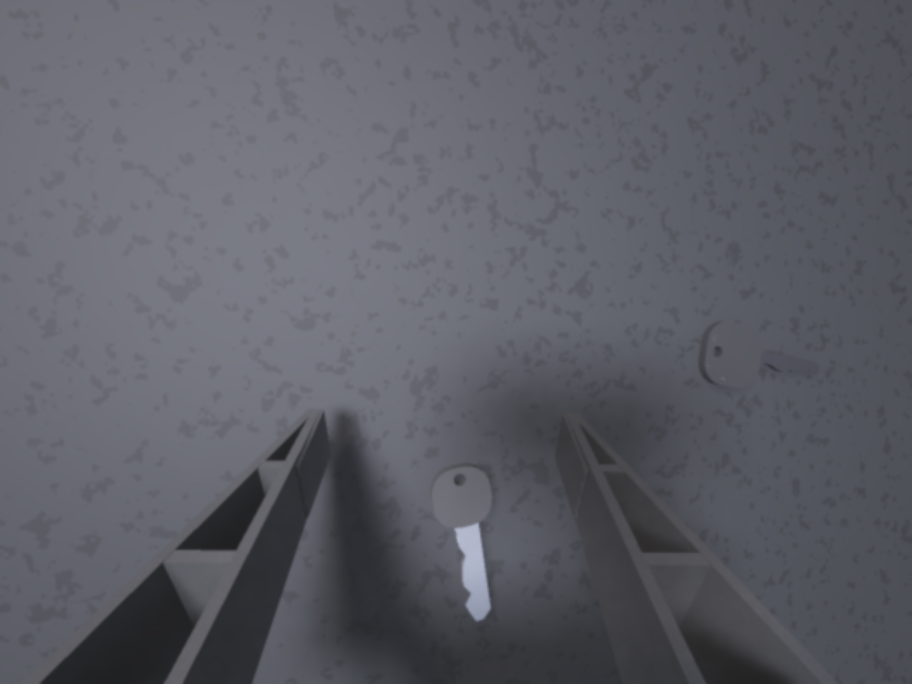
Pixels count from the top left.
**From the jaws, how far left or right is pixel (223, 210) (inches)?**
To line the gripper up with pixel (223, 210), it needs to move 2.6 in to the left.

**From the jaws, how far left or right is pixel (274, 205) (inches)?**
To line the gripper up with pixel (274, 205), it needs to move 2.0 in to the left.

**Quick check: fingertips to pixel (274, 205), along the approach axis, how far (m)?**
The axial distance from the jaws to pixel (274, 205) is 0.037 m.

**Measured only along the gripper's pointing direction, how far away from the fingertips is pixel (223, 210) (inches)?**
The remaining forward travel before the fingers are even with pixel (223, 210) is 1.3 in.

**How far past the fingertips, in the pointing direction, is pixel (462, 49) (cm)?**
For the fingertips to be even with pixel (462, 49), the arm must advance 7.1 cm.

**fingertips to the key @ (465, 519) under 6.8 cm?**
Yes

